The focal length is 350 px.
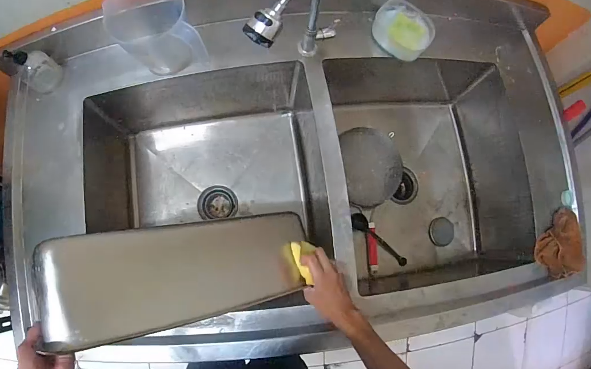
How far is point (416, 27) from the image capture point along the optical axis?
74.1cm

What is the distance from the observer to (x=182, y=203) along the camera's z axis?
3.149 feet

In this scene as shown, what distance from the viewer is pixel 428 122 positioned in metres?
1.05

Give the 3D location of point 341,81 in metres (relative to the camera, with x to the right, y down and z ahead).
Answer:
(0.144, -0.300, 0.996)

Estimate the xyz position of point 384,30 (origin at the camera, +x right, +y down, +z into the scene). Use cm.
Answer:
(22.0, -35.0, 73.6)

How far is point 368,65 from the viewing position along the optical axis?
101.7 centimetres

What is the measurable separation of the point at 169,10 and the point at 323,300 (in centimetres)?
64.3

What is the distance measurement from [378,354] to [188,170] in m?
0.71

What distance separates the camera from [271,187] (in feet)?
3.20

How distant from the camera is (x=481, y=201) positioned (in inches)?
38.48

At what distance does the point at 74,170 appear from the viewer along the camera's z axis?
638mm

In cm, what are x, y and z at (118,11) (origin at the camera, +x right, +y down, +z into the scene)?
(-33.9, -37.6, 60.1)

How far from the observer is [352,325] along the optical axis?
1.778 feet

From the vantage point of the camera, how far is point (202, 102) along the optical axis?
89.5cm
